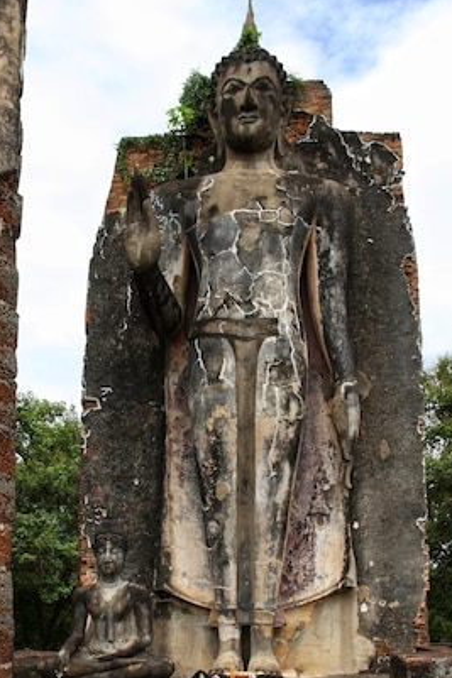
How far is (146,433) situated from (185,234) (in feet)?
5.65

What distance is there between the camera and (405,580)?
850 cm

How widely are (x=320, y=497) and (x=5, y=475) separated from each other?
2.62 meters

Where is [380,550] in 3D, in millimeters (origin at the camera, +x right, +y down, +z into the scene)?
(1256, 1725, 8585)

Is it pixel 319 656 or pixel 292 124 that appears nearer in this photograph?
pixel 319 656

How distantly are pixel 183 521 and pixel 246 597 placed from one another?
101cm

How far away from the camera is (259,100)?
8597mm

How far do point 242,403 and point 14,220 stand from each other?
2153 millimetres

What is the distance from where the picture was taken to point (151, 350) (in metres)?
9.17

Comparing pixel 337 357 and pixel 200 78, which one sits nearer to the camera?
pixel 337 357

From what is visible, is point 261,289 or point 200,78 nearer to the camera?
point 261,289

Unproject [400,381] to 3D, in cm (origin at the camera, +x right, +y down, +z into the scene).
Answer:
(148, 36, 899)

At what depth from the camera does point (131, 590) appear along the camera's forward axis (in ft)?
24.1

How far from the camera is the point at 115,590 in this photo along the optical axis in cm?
731

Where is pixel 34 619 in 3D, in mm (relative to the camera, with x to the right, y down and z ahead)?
(-3109, 4566, 17125)

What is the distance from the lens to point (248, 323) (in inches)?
319

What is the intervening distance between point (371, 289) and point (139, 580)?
3181 mm

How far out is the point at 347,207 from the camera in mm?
8797

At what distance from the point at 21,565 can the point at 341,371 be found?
7845mm

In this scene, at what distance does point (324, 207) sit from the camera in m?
8.68

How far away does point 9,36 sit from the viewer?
25.6ft
